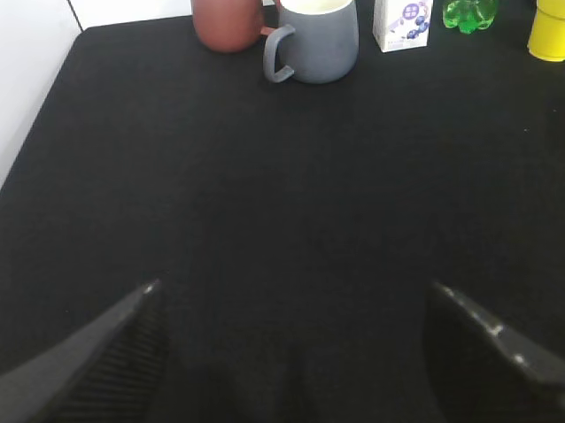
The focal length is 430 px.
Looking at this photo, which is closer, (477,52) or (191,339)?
(191,339)

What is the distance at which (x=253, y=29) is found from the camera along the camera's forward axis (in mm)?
519

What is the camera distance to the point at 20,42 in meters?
0.502

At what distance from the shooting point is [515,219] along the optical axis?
0.333m

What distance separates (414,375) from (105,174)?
0.311 m

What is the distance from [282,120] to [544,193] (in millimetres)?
238

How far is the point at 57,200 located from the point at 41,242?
47 millimetres

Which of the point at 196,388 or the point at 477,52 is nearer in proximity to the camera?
the point at 196,388

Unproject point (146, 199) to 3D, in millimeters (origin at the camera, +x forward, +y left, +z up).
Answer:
(381, 119, 11)

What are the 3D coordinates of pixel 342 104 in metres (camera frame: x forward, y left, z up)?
(0.445, -0.061, 0.110)

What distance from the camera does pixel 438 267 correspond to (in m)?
0.312

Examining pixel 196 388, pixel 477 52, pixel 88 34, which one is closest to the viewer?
pixel 196 388

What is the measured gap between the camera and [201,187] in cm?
38.5

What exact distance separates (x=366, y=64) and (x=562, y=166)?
0.748 ft

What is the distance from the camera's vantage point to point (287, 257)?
32.8 centimetres

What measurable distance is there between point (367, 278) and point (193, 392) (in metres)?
0.136

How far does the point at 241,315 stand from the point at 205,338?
0.091 feet

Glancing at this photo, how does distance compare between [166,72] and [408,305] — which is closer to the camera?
[408,305]

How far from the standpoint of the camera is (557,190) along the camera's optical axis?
34.8cm

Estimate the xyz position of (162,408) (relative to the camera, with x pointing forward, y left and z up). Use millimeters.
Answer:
(268, 72, -118)

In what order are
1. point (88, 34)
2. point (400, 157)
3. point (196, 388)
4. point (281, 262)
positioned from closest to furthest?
1. point (196, 388)
2. point (281, 262)
3. point (400, 157)
4. point (88, 34)

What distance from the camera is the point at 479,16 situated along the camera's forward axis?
0.504 metres

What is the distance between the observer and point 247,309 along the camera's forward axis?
30.4 cm
